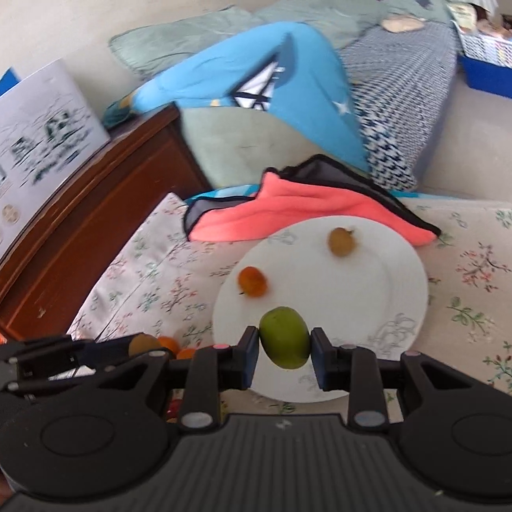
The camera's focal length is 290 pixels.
(1) In which direction, leftward or rightward from the camera, would a sideways sweep of the orange fruit at <252, 281> bring it into contact with the brown fruit at <341, 241>?
A) leftward
B) rightward
Solution: B) rightward
(2) Of the two ends of the x-interval covering the orange fruit at <252, 281> and the brown fruit at <341, 241>, which, left or right, is set by the orange fruit at <252, 281>?
A) left
B) right
Solution: A) left
(3) If the two vertical halves of the frame changed places, would the part of the dark wooden cabinet at <90, 221> be found to the right of the centre line?
A) no
B) yes
Solution: B) yes
(4) Where, right or left, would the floral cover at <503, 276> be in a top-bottom flipped copy of the picture?
A) left
B) right
Solution: B) right
(5) If the goal is to get the floral cover at <503, 276> farther from the photo's vertical midline, should I tap its left or right side?
A) left
B) right
Solution: A) left
